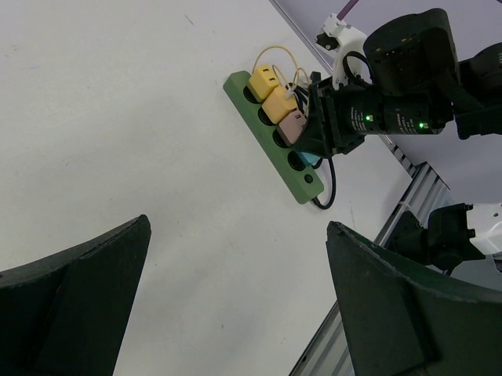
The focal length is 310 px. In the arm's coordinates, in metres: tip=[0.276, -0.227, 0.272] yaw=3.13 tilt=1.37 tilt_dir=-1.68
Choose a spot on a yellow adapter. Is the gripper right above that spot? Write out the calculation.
Yellow adapter: at (263, 80)
Going straight down, the gripper lands at: (144, 293)
Offset right in the picture ≈ 0.115 m
Offset up in the picture ≈ 0.318 m
Picture right, in the arm's axes = (cos(yaw), sin(yaw)) = (cos(3.13), sin(3.13)) = (-1.000, 0.012)
Picture up, in the arm's axes = (-sin(yaw), cos(yaw)) = (-0.012, -1.000)
Move = offset right × picture right + offset up × picture up = 0.115 × (-1.000, 0.012) + 0.318 × (-0.012, -1.000) = (-0.119, -0.317) m
Goal = tip + move = (0.276, -0.227) + (-0.119, -0.317) = (0.157, -0.544) m
Distance to move = √((-0.119)² + (-0.317)²) = 0.339 m
Lined up (within 0.02 m)? 0.339 ≥ 0.02, so no
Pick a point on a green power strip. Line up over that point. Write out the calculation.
Green power strip: at (302, 180)
Going straight down, the gripper lands at: (144, 293)
Offset right in the picture ≈ 0.214 m
Offset up in the picture ≈ 0.189 m
Picture right, in the arm's axes = (cos(yaw), sin(yaw)) = (cos(3.13), sin(3.13)) = (-1.000, 0.012)
Picture up, in the arm's axes = (-sin(yaw), cos(yaw)) = (-0.012, -1.000)
Move = offset right × picture right + offset up × picture up = 0.214 × (-1.000, 0.012) + 0.189 × (-0.012, -1.000) = (-0.216, -0.186) m
Goal = tip + move = (0.276, -0.227) + (-0.216, -0.186) = (0.060, -0.413) m
Distance to move = √((-0.216)² + (-0.186)²) = 0.285 m
Lined up to begin with (within 0.02 m)? 0.285 ≥ 0.02, so no
